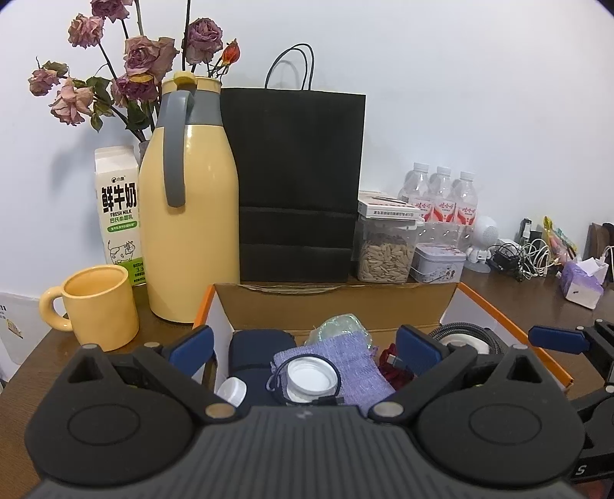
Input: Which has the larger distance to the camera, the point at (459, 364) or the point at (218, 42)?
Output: the point at (218, 42)
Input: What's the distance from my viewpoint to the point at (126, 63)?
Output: roughly 10 inches
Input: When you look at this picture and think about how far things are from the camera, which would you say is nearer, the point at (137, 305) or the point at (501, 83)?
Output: the point at (137, 305)
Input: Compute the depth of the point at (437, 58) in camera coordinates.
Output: roughly 19 inches
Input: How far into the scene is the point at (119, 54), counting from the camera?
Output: roughly 16 inches
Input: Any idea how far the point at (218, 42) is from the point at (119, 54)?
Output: roughly 13 inches
